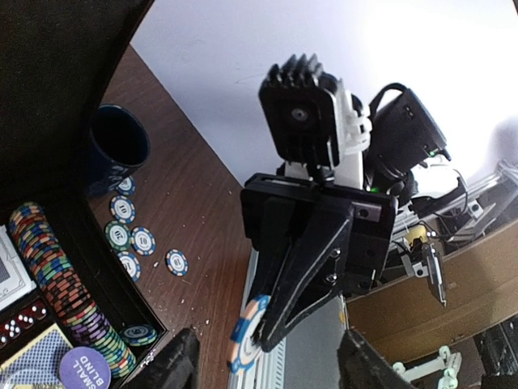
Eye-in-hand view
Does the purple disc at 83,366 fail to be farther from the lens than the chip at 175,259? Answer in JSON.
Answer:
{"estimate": "yes"}
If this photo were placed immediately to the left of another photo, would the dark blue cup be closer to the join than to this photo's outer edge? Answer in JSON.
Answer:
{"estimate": "no"}
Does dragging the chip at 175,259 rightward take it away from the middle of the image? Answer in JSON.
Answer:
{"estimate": "no"}
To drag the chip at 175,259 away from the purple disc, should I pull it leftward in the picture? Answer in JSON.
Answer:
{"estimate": "no"}
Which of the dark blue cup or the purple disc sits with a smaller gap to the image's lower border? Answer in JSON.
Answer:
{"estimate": "the purple disc"}
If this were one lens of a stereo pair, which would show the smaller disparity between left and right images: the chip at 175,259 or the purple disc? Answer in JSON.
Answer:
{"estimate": "the chip"}
